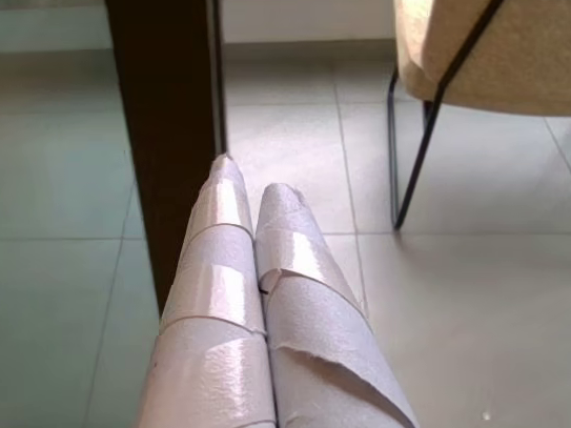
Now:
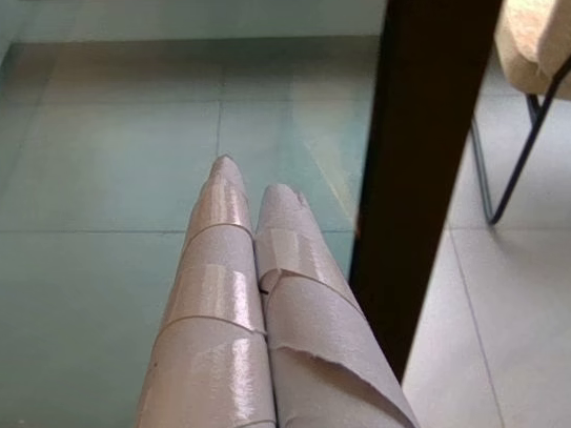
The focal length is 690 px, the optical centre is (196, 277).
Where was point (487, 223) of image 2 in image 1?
[392, 228]
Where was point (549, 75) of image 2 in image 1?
[434, 82]
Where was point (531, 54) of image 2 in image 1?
[419, 61]
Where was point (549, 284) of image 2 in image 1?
[447, 289]
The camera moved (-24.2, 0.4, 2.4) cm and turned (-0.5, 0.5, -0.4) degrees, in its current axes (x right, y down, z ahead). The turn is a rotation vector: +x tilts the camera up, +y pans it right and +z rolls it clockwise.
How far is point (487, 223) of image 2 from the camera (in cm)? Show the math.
Match in image 1: (392, 228)
Lens distortion: small
With the camera's turn undone = (392, 228) rotated by (0.5, -0.5, 0.4) degrees = (386, 223)
Disparity in x = 386 - 487 = -101 px
Pixels from centre = 386 - 196 = 190 px
Depth = (focal length · move right - pixels from centre · move ahead) / disparity = (690 · (-24.2) - 190 · 2.4) / (-101) = (-16698 - 456) / (-101) = -17154 / (-101) = 169.8 cm
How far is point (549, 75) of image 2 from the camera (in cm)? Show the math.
Match in image 1: (434, 82)
Lens distortion: small
With the camera's turn undone = (434, 82) rotated by (0.5, -0.5, 0.4) degrees = (429, 78)
Disparity in x = 429 - 549 = -120 px
Pixels from centre = 429 - 196 = 233 px
Depth = (focal length · move right - pixels from centre · move ahead) / disparity = (690 · (-24.2) - 233 · 2.4) / (-120) = (-16698 - 559.2) / (-120) = -17257.2 / (-120) = 143.8 cm
